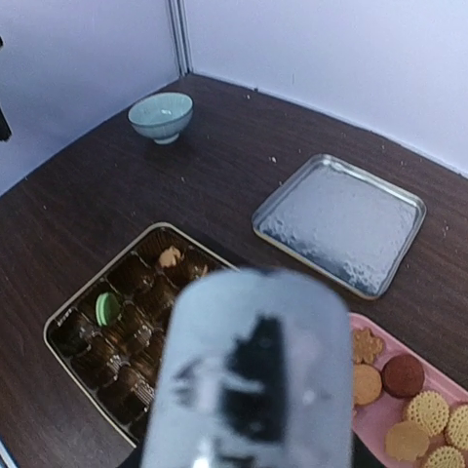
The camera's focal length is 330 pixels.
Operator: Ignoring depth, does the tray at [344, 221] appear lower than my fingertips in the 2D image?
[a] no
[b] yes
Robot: [a] no
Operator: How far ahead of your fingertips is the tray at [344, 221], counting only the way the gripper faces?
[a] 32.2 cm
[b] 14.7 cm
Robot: [a] 32.2 cm
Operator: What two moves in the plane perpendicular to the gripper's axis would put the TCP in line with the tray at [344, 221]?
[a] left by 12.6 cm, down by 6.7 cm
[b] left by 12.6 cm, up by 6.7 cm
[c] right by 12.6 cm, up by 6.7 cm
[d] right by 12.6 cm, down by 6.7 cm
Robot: [d] right by 12.6 cm, down by 6.7 cm
